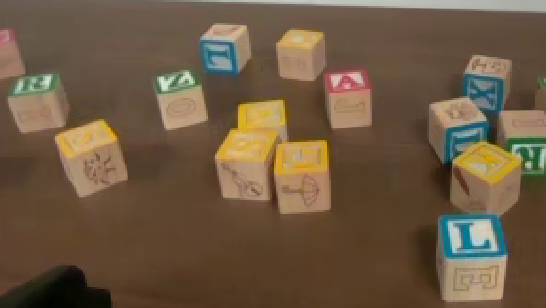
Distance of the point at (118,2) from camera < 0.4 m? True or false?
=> False.
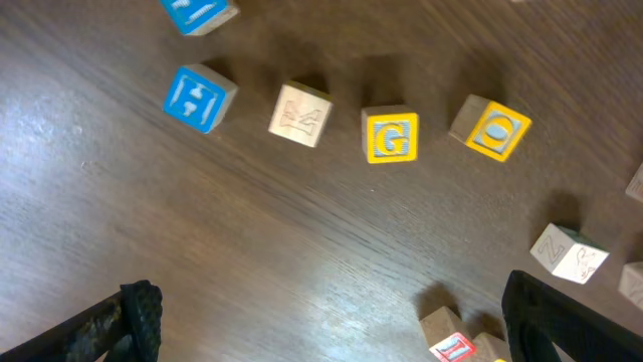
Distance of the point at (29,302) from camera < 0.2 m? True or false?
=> False.
